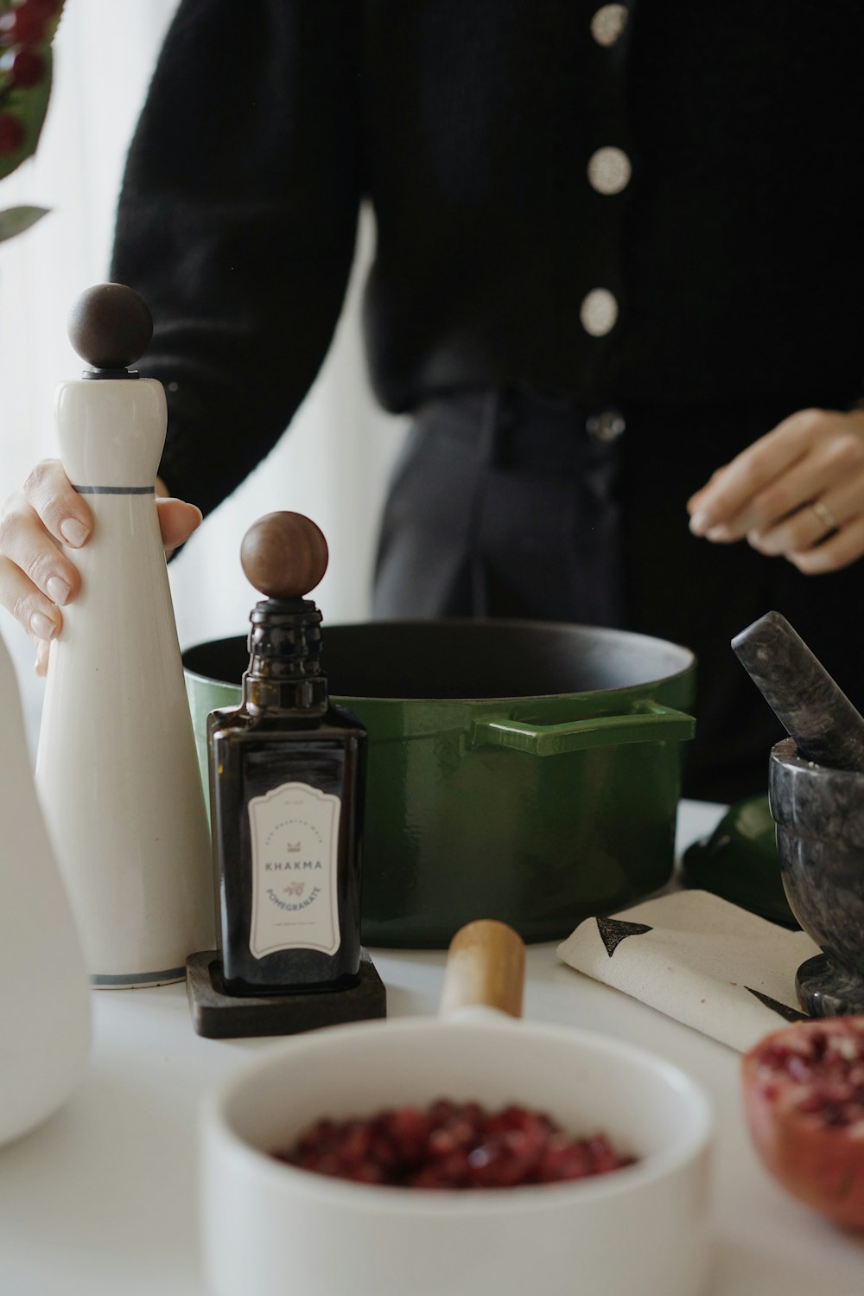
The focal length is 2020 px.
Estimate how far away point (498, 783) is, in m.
0.934
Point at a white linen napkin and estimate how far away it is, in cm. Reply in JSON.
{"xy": [695, 963], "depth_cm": 90.5}
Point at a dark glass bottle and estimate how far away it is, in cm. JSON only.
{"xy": [287, 814], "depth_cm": 84.0}
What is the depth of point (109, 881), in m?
0.894
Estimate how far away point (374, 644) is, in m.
1.159
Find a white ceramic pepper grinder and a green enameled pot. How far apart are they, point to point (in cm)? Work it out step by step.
White ceramic pepper grinder: pixel (124, 678), depth ≈ 89.7 cm
Green enameled pot: pixel (498, 768), depth ≈ 93.2 cm
Offset across the image ≈ 17.2 cm
Depth offset = 93.2 - 89.7 = 3.5 cm
Distance = sqrt(offset across the image^2 + depth offset^2) = sqrt(17.2^2 + 3.5^2) = 17.6 cm
